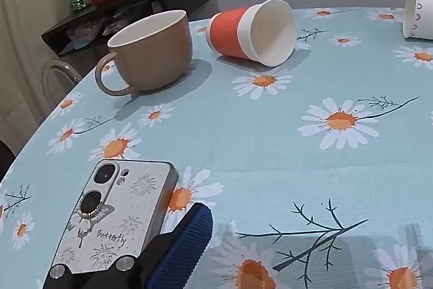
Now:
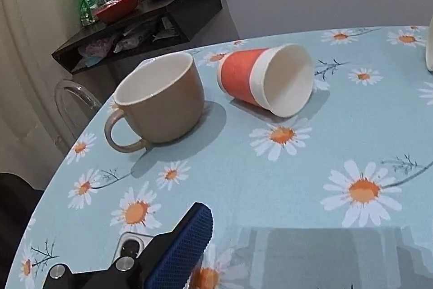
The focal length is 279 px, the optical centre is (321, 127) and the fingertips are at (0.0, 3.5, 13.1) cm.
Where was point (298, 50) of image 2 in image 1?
[283, 6]
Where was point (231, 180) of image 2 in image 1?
[212, 115]
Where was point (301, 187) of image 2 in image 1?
[280, 118]
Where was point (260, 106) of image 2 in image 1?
[245, 57]
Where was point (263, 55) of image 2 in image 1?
[251, 8]
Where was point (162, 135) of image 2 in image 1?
[149, 82]
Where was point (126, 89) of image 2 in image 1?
[119, 40]
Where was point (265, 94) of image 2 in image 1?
[251, 41]
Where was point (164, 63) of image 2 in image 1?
[157, 18]
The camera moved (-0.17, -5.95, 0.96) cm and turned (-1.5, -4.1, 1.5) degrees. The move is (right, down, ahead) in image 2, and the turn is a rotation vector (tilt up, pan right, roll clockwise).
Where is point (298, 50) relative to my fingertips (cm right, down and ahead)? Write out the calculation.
Match in image 1: (283, 6)
Lens distortion: too large to triangulate
Depth by eye: about 26.9 cm
Right of the camera: about -2.4 cm
Down from the camera: about -7.6 cm
From the fingertips = (right, down, depth) - fingertips = (-2.4, -7.6, 26.9) - (0.0, 3.5, 13.1) = (-2.4, -11.1, 13.8) cm
If I closed now, would that point be between the fingertips? no
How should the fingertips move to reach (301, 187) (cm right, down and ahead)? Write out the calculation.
Match in image 1: (280, 118)
Lens distortion: small
Corrected for the turn = (280, 118) rotated by (1.5, 4.1, -1.5) degrees = (300, 112)
Shift in y = 112 - 187 = -75 px
Pixels from centre = 112 - 127 = -15 px
Depth = (focal length * move down - pixels from centre * move ahead) / shift = (279 * (-5.95) - (-15) * 0.96) / (-75) = (-1660.05 - (-14.4)) / (-75) = -1645.65 / (-75) = 21.9 cm
Right of the camera = (x - centre x) * depth / focal length = (301 - 321) * 21.9 / 279 = -1.6 cm
Down from the camera = (y - centre y) * depth / focal length = (187 - 127) * 21.9 / 279 = 4.7 cm
From the fingertips = (right, down, depth) - fingertips = (-1.6, 4.7, 21.9) - (0.0, 3.5, 13.1) = (-1.6, 1.2, 8.8) cm
If I closed now, would that point be between the fingertips? no
